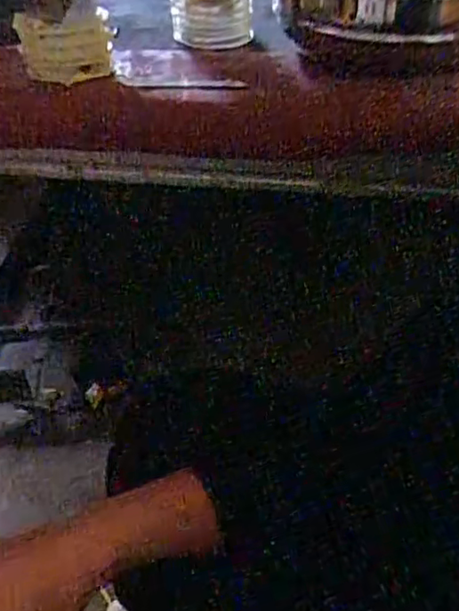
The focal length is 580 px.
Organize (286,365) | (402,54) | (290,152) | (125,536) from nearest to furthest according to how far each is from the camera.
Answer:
(402,54) < (290,152) < (286,365) < (125,536)

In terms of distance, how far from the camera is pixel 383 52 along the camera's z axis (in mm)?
455

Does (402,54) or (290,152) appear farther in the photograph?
(290,152)

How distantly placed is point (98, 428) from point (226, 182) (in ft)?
2.142

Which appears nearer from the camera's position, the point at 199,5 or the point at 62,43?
the point at 62,43

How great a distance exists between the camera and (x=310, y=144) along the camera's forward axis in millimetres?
507

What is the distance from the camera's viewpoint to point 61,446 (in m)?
1.019

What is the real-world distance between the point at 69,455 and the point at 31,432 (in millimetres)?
77

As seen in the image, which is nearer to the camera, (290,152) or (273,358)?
(290,152)

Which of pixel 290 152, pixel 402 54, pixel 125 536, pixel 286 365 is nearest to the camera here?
pixel 402 54

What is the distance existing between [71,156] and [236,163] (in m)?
0.147

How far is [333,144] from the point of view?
20.01 inches

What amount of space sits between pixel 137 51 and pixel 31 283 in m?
0.618

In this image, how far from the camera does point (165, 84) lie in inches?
18.71

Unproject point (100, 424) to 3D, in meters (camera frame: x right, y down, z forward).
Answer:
(-0.229, 0.211, 1.043)

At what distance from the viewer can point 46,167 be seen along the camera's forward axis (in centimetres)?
53.7

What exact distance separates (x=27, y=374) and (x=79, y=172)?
660 mm

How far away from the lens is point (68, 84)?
1.563 feet

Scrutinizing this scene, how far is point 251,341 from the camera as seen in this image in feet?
2.104

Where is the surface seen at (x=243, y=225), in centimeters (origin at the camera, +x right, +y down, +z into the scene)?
(1.3, -7.7, 56.1)

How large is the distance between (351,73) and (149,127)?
170 mm

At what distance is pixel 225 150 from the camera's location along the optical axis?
0.504 meters

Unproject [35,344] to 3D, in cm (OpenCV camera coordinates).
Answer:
(-35.7, 7.2, 108.3)
